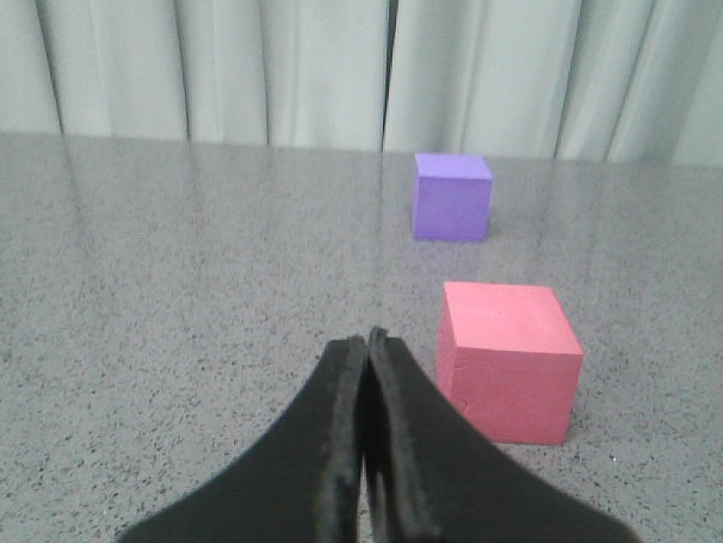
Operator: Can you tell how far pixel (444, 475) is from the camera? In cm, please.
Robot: Somewhere near 6.8 cm.
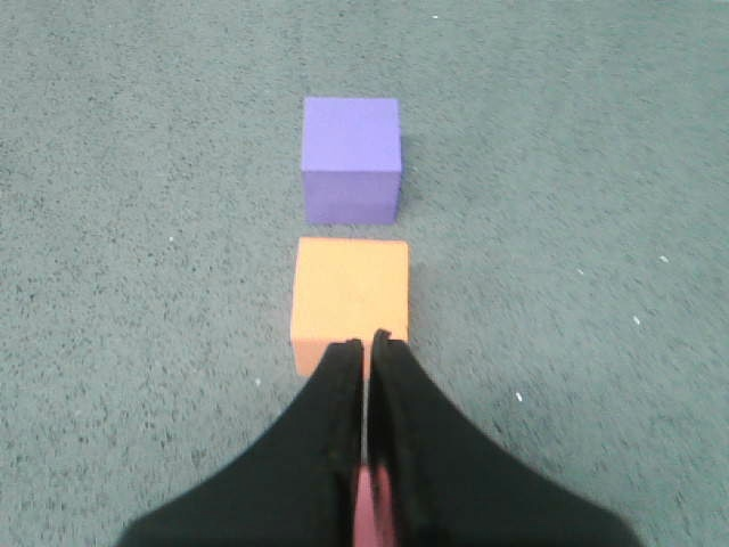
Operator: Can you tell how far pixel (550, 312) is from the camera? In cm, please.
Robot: Somewhere near 35.5 cm.
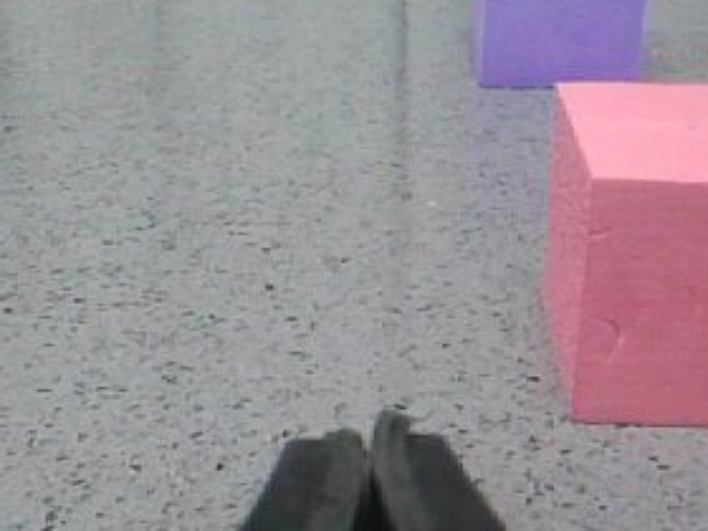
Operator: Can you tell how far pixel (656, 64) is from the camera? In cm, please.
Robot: Somewhere near 50.2 cm.
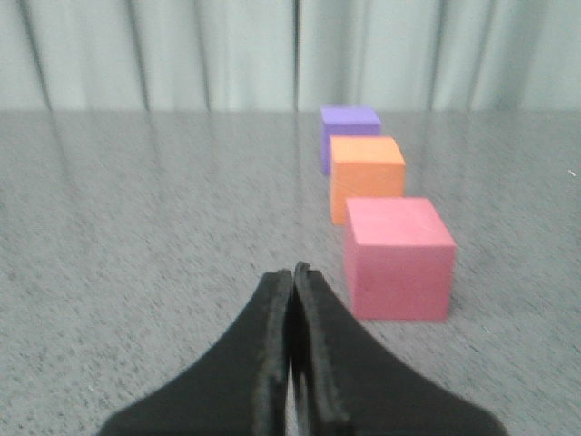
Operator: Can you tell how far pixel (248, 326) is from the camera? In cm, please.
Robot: Somewhere near 9.0 cm.
